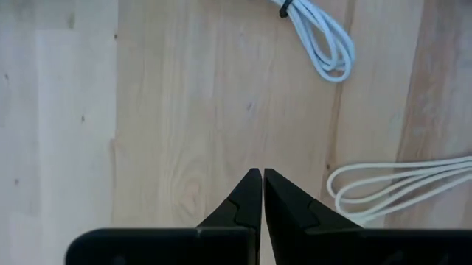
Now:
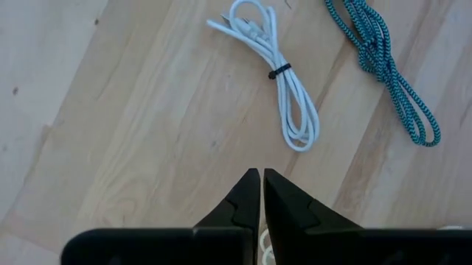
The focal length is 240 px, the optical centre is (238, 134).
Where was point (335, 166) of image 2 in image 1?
[391, 85]
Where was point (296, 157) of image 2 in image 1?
[340, 90]
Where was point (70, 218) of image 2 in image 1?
[154, 209]
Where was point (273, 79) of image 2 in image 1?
[286, 16]
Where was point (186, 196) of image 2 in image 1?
[241, 164]
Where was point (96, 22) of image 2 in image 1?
[116, 36]
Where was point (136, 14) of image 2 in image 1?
[142, 14]
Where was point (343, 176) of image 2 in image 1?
[405, 93]
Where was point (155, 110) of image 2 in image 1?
[187, 94]
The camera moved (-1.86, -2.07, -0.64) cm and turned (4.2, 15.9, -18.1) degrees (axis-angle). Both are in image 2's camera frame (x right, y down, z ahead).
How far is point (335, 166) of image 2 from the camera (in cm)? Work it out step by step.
Same point in image 1: (391, 85)
Lens distortion: small
Corrected for the turn = (391, 85) rotated by (-4.2, -15.9, 18.1) degrees = (314, 142)
Disparity in y = 142 - 166 = -24 px
Pixels from centre = 142 - 134 = 8 px
Depth = (focal length * move down - pixels from centre * move ahead) / disparity = (240 * (-2.07) - 8 * (-0.64)) / (-24) = (-496.8 - (-5.12)) / (-24) = -491.68 / (-24) = 20.5 cm
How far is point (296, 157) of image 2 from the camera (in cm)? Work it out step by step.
Same point in image 1: (340, 90)
Lens distortion: small
Corrected for the turn = (340, 90) rotated by (-4.2, -15.9, 18.1) degrees = (274, 131)
Disparity in y = 131 - 157 = -26 px
Pixels from centre = 131 - 134 = -3 px
Depth = (focal length * move down - pixels from centre * move ahead) / disparity = (240 * (-2.07) - (-3) * (-0.64)) / (-26) = (-496.8 - 1.92) / (-26) = -498.72 / (-26) = 19.2 cm
